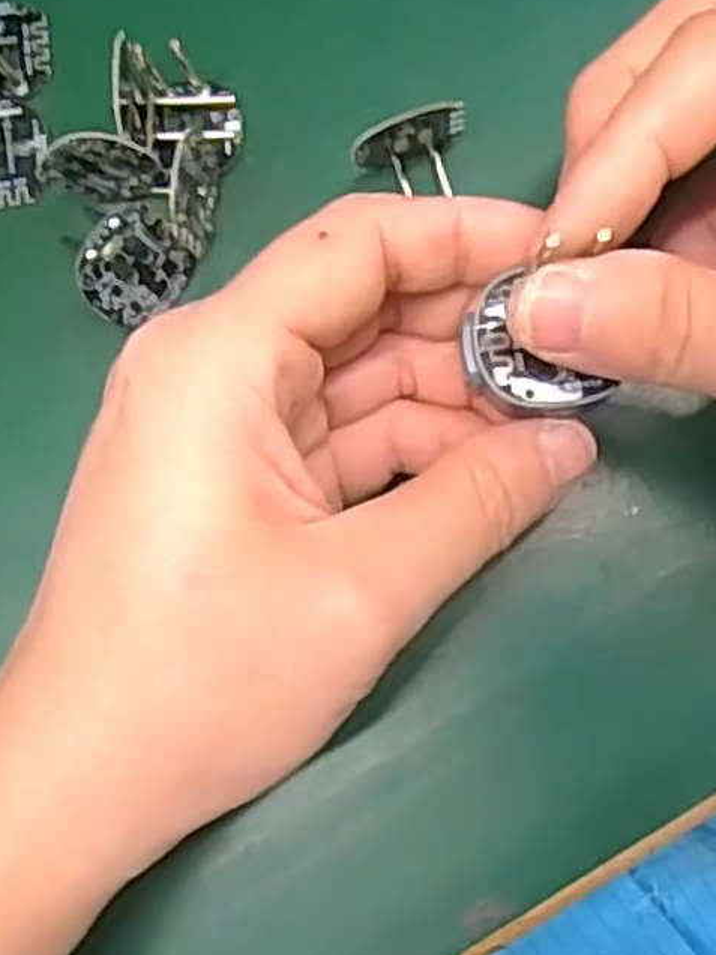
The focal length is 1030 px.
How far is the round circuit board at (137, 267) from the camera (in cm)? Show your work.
Edge pixels: (103, 214), (176, 305)
True size ≈ 2.4 cm
Size in pixels = sqrt((176 - 103)^2 + (305 - 214)^2) = 117 px
Distance from the camera = focal length * true size / size in pixels = 1030 * 2.4 / 117 = 21.1 cm
